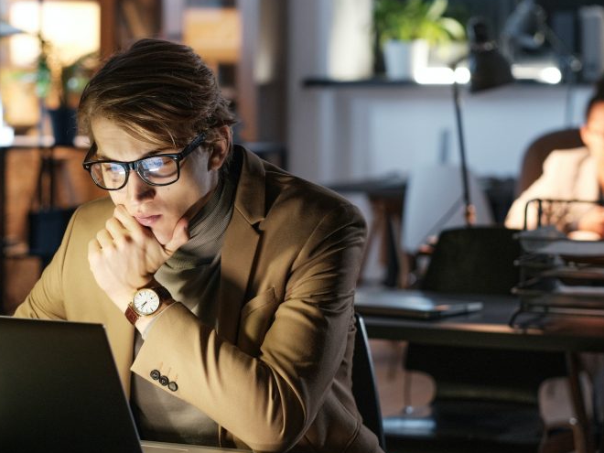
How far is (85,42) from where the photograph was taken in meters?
13.2

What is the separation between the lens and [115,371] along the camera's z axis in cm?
214

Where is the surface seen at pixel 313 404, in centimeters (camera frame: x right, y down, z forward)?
(1, 22, 278)

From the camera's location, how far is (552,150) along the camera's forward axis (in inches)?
324

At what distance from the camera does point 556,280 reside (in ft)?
16.1

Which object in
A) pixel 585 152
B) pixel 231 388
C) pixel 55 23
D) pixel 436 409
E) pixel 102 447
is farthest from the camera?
pixel 55 23

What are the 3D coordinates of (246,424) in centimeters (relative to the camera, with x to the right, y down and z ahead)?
(-7, 23, 268)

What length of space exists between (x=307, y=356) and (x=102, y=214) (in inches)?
23.9

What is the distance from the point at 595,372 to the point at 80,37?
7141 mm

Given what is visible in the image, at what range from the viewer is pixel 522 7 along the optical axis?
1283cm

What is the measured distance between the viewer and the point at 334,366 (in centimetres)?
288

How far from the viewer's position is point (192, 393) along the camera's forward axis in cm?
274

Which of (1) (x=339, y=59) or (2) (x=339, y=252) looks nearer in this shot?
(2) (x=339, y=252)

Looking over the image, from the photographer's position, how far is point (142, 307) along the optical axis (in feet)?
9.21

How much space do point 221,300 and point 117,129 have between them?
0.95 feet

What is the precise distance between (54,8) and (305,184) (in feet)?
32.6

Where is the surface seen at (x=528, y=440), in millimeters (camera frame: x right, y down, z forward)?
(472, 446, 4723)

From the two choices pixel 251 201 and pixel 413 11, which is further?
pixel 413 11

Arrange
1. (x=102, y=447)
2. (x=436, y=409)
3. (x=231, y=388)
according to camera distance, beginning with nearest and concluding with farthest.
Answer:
1. (x=102, y=447)
2. (x=231, y=388)
3. (x=436, y=409)

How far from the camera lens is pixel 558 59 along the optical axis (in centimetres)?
1393

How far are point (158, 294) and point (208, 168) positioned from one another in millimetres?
321

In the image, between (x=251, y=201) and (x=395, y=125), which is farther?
(x=395, y=125)

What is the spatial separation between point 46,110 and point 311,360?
7.92 m
